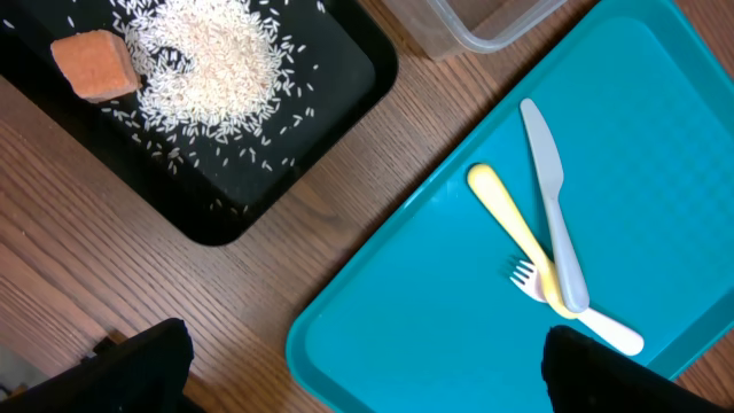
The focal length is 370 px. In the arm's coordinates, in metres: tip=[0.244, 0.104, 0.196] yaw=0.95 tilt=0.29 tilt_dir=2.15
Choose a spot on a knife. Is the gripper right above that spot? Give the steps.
Knife: at (546, 158)
Going straight down, the gripper lands at: (339, 202)
Gap right in the picture ≈ 0.165 m
Gap up in the picture ≈ 0.036 m
Picture right, in the arm's axes = (cos(yaw), sin(yaw)) = (cos(0.95), sin(0.95)) = (0.582, 0.813)
Picture up, in the arm's axes = (-sin(yaw), cos(yaw)) = (-0.813, 0.582)
Move = gap right × picture right + gap up × picture up = 0.165 × (0.582, 0.813) + 0.036 × (-0.813, 0.582) = (0.067, 0.155) m
Target = tip + move = (0.244, 0.104) + (0.067, 0.155) = (0.311, 0.259) m
Distance to move = √(0.067² + 0.155²) = 0.169 m
Lined up (within 0.02 m)? 0.169 ≥ 0.02, so no
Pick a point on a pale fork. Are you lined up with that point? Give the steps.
Pale fork: at (621, 336)
Going straight down, the gripper lands at: (339, 202)
Gap right in the picture ≈ 0.254 m
Gap up in the picture ≈ -0.125 m
Picture right, in the arm's axes = (cos(yaw), sin(yaw)) = (cos(0.95), sin(0.95)) = (0.582, 0.813)
Picture up, in the arm's axes = (-sin(yaw), cos(yaw)) = (-0.813, 0.582)
Move = gap right × picture right + gap up × picture up = 0.254 × (0.582, 0.813) + (-0.125) × (-0.813, 0.582) = (0.249, 0.134) m
Target = tip + move = (0.244, 0.104) + (0.249, 0.134) = (0.493, 0.238) m
Distance to move = √(0.249² + 0.134²) = 0.283 m
Lined up (within 0.02 m)? 0.283 ≥ 0.02, so no
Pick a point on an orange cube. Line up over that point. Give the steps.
Orange cube: at (90, 53)
Going straight down, the gripper lands at: (339, 202)
Gap right in the picture ≈ -0.158 m
Gap up in the picture ≈ 0.102 m
Picture right, in the arm's axes = (cos(yaw), sin(yaw)) = (cos(0.95), sin(0.95)) = (0.582, 0.813)
Picture up, in the arm's axes = (-sin(yaw), cos(yaw)) = (-0.813, 0.582)
Move = gap right × picture right + gap up × picture up = -0.158 × (0.582, 0.813) + 0.102 × (-0.813, 0.582) = (-0.175, -0.069) m
Target = tip + move = (0.244, 0.104) + (-0.175, -0.069) = (0.069, 0.035) m
Distance to move = √((-0.175)² + (-0.069)²) = 0.188 m
Lined up to begin with (within 0.02 m)? 0.188 ≥ 0.02, so no
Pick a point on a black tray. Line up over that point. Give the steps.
Black tray: at (350, 49)
Going straight down, the gripper lands at: (339, 202)
Gap right in the picture ≈ 0.009 m
Gap up in the picture ≈ 0.113 m
Picture right, in the arm's axes = (cos(yaw), sin(yaw)) = (cos(0.95), sin(0.95)) = (0.582, 0.813)
Picture up, in the arm's axes = (-sin(yaw), cos(yaw)) = (-0.813, 0.582)
Move = gap right × picture right + gap up × picture up = 0.009 × (0.582, 0.813) + 0.113 × (-0.813, 0.582) = (-0.087, 0.073) m
Target = tip + move = (0.244, 0.104) + (-0.087, 0.073) = (0.157, 0.177) m
Distance to move = √((-0.087)² + 0.073²) = 0.114 m
Lined up to begin with (within 0.02 m)? 0.114 ≥ 0.02, so no
